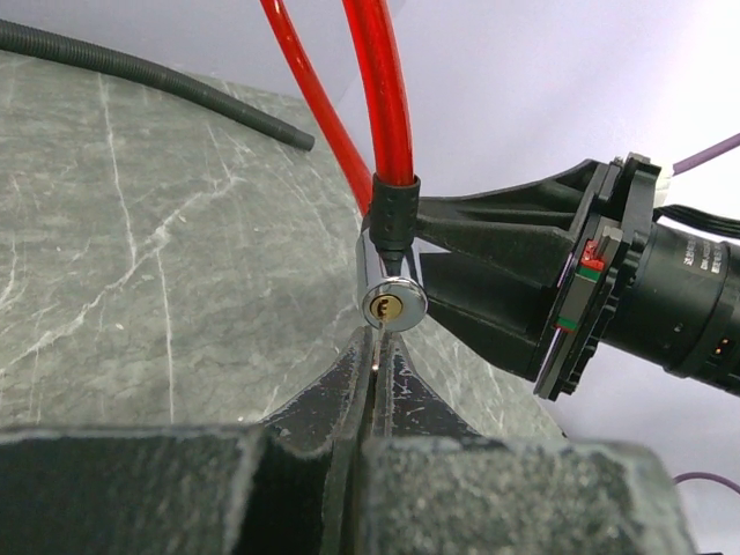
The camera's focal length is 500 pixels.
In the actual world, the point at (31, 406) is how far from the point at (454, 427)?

Approx. 308 millimetres

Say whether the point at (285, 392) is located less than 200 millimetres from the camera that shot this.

No

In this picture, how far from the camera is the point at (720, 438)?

Approx. 551 millimetres

